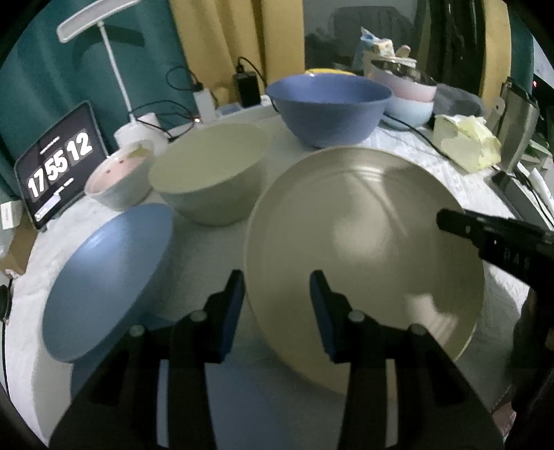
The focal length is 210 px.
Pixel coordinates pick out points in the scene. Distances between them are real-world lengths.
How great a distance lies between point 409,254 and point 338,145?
0.15m

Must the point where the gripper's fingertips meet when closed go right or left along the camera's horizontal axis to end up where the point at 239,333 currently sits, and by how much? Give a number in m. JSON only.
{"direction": "left", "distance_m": 0.025}

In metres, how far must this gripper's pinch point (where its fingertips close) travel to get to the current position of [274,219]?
0.04

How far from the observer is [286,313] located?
0.12 metres

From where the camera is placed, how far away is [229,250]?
180mm

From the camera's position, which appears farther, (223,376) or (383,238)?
(383,238)

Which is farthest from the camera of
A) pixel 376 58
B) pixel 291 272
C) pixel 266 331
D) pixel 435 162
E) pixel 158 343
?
pixel 376 58

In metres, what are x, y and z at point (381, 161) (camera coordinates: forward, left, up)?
(0.170, -0.097, 0.056)

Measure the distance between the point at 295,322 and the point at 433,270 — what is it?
0.12m

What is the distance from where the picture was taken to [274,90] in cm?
23.9

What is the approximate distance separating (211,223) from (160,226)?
49 mm

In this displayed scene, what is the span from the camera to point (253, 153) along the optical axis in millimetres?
213

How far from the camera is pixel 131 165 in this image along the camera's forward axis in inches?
10.48

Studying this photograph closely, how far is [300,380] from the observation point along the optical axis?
107mm

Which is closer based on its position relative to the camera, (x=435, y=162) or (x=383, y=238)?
(x=383, y=238)

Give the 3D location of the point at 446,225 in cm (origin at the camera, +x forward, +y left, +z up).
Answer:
(12.7, -13.5, -0.2)

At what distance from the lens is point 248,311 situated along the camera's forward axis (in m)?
0.14

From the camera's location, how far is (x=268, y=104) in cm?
34.5

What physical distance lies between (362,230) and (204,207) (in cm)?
12.9

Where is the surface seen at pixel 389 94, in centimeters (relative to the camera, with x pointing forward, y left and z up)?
(19.5, -13.9, 15.7)

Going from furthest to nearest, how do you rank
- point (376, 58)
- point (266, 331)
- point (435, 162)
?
point (376, 58)
point (435, 162)
point (266, 331)

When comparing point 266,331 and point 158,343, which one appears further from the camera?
point 266,331

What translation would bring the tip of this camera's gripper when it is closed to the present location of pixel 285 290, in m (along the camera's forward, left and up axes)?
(0.001, -0.007, -0.009)

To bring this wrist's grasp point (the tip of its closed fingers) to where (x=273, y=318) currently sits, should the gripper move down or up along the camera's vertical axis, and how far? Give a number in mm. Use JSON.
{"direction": "down", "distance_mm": 20}

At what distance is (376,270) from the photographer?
5.69 inches

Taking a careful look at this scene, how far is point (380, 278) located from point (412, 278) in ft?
0.09

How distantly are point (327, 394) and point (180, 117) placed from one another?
19.26 inches
